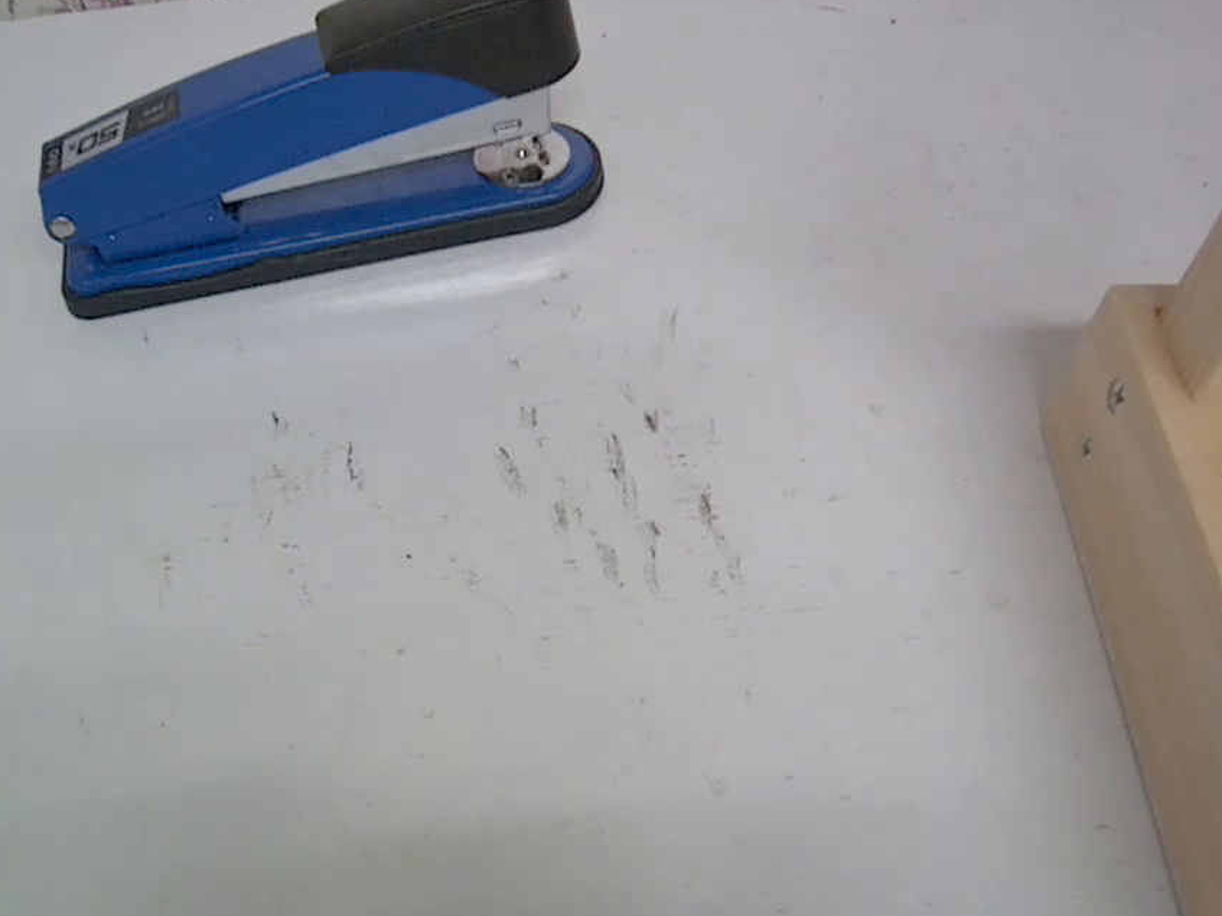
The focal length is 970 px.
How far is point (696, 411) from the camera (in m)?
0.238
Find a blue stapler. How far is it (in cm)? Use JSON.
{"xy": [377, 137], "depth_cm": 25.7}
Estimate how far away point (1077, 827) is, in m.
0.176
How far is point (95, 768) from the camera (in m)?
0.196
